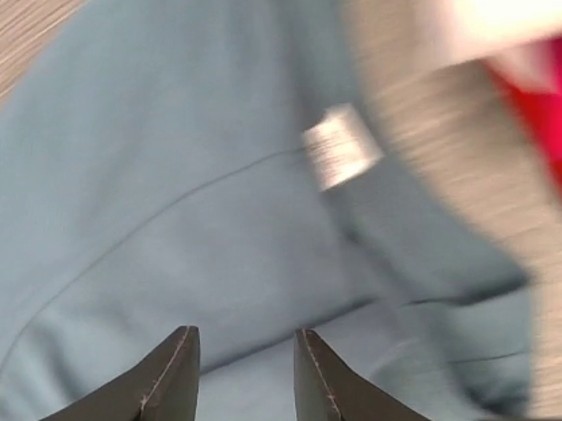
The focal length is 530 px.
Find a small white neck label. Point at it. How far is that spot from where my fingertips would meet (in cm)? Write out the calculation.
Where the fingertips would meet: at (242, 343), depth ~ 14.9 cm
Small white neck label: at (345, 149), depth ~ 21.6 cm
Ahead = object depth - fingertip depth = 21.6 - 14.9 = 6.7 cm
Right of the fingertips ~ 4.1 cm
Down from the fingertips ~ -7.1 cm
Total distance = sqrt(ahead**2 + right**2 + down**2) = sqrt(6.7**2 + 4.1**2 + (-7.1)**2) = 10.6 cm
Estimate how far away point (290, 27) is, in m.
0.215
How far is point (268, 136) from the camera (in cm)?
22.7
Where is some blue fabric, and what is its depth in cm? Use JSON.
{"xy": [136, 199], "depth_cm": 25.5}
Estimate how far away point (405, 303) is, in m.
0.218
